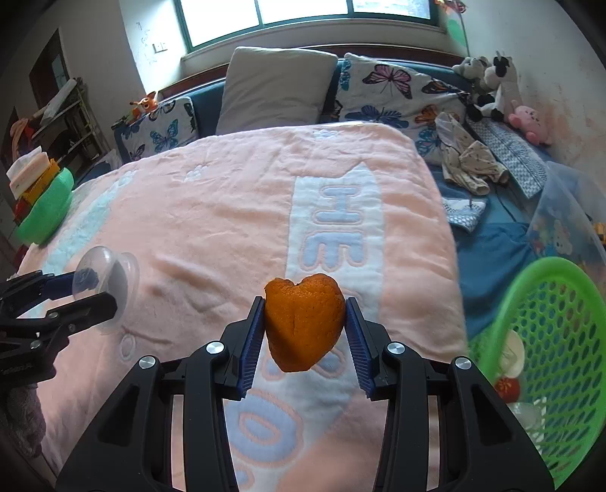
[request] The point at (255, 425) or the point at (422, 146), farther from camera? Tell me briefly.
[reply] The point at (422, 146), by depth.
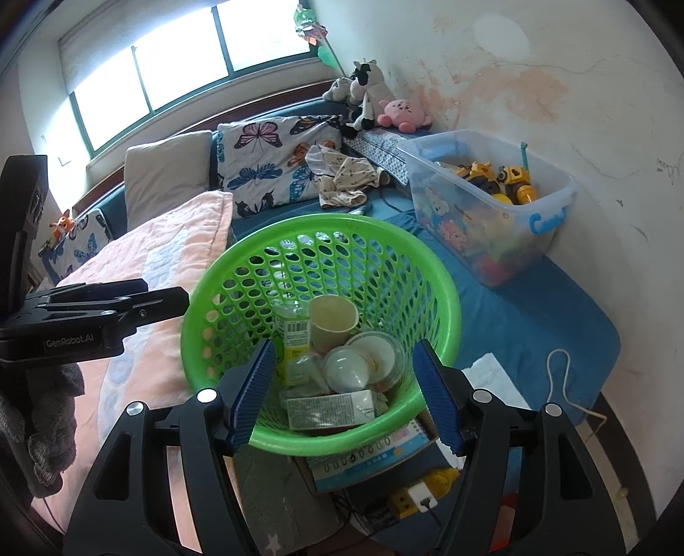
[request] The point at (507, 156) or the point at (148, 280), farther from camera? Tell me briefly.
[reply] The point at (507, 156), by depth.
